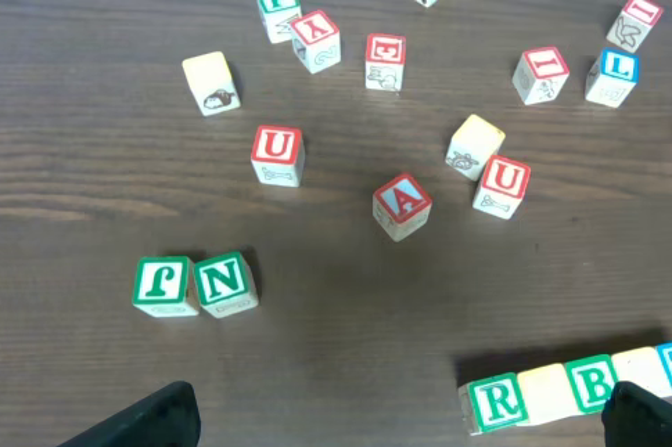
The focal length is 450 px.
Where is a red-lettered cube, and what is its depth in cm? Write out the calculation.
Location: (387, 46)
Endpoints: (385, 35), (385, 89)
Size in pixels = 89 − 35 = 54 px
Real size ≈ 4.0 cm
Depth = focal length × real size / size in pixels = 450 × 4.0 / 54 = 33.3 cm
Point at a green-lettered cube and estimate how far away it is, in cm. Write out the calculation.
Location: (223, 277)
Endpoints: (216, 258), (234, 313)
Size in pixels = √((234 − 216)² + (313 − 258)²) = 58 px
Real size ≈ 3.7 cm
Depth = focal length × real size / size in pixels = 450 × 3.7 / 58 = 28.7 cm
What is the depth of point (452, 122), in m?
0.365
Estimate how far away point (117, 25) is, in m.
0.378
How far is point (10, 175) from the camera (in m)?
0.320
